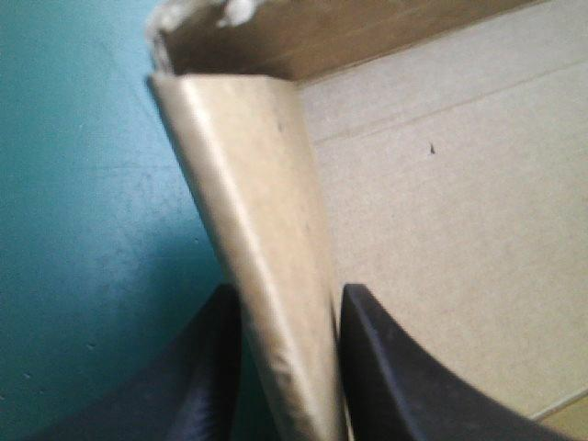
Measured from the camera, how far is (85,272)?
9.30 inches

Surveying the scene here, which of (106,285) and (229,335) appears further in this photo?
(106,285)

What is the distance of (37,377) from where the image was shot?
21.9 cm

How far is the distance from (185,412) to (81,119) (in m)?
0.23

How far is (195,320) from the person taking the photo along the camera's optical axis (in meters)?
0.10

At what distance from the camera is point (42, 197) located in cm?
23.8

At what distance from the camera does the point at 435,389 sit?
7.2 cm

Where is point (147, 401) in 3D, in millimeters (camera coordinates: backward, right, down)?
(-67, -21, 30)

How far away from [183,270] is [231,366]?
15.9 cm

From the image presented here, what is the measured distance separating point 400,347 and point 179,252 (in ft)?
0.61

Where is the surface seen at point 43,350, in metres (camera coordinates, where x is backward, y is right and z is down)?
(-0.222, -0.119, 0.074)

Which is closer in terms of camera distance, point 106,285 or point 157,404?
point 157,404

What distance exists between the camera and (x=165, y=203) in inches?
10.11

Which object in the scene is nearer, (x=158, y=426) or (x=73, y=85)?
(x=158, y=426)

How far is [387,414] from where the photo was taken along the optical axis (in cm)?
7.3

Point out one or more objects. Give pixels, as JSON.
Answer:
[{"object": "doubled wall", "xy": [252, 211]}]

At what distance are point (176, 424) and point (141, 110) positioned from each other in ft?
0.76

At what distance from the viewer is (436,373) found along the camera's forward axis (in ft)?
0.25
